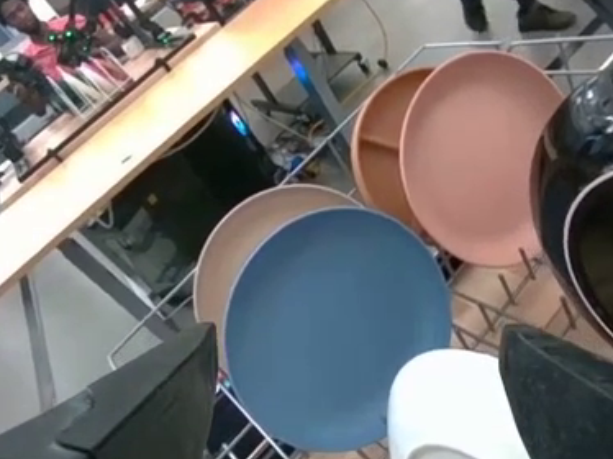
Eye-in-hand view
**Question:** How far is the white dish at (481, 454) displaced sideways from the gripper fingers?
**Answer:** right by 6.2 cm

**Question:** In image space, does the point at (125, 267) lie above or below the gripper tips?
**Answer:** above

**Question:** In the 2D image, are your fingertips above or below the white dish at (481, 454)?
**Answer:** above

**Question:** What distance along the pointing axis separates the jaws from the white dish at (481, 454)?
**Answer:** 9.0 cm

